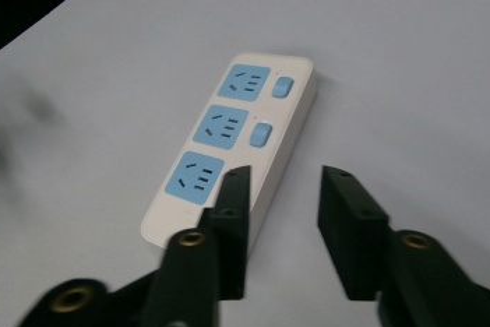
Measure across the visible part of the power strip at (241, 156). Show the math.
Real span ~ 7.3 cm
Edge pixels: (190, 134), (281, 173)
Span in the image = sqrt((281 - 190)**2 + (173 - 134)**2) = 99 px
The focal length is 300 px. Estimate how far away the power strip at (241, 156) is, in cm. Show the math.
Distance = focal length * real span / span in the image = 300 * 7.3 / 99 = 22.1 cm
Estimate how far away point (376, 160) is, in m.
0.206
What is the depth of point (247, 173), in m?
0.112
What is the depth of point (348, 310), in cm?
16.9
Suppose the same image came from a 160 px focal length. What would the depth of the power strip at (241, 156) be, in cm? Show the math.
Distance = focal length * real span / span in the image = 160 * 7.3 / 99 = 11.8 cm
